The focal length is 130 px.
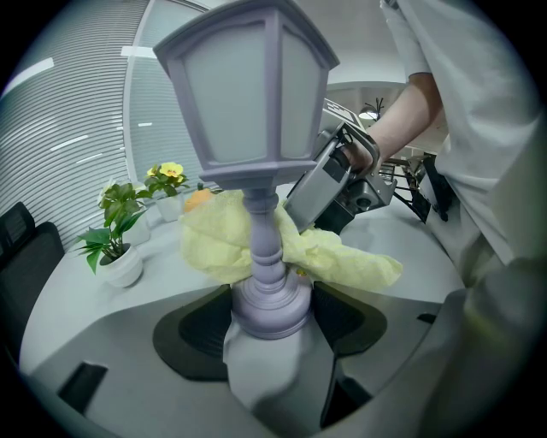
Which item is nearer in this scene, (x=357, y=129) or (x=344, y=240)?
(x=357, y=129)

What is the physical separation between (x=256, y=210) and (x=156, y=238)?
29.5cm

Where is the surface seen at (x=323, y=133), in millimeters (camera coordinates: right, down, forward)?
(56, -95, 122)

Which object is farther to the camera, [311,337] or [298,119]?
[311,337]

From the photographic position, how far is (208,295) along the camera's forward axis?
6.5 centimetres

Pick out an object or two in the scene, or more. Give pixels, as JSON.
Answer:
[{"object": "lamp", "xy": [246, 94]}]

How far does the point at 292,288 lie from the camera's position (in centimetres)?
9.0

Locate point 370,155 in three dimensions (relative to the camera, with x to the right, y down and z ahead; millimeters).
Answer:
(117, -78, 124)

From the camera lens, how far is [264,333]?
75mm

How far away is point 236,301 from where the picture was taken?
83mm

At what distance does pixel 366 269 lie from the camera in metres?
0.080

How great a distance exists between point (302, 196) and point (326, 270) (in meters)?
0.061

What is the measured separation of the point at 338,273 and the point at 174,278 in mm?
179

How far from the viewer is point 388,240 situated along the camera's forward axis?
0.529 ft

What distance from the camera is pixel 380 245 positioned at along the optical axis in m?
0.154

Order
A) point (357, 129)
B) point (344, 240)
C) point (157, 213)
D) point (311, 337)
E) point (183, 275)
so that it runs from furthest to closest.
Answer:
point (157, 213), point (344, 240), point (183, 275), point (357, 129), point (311, 337)

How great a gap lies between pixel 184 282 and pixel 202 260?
7.1 cm

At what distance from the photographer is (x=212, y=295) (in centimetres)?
6.6
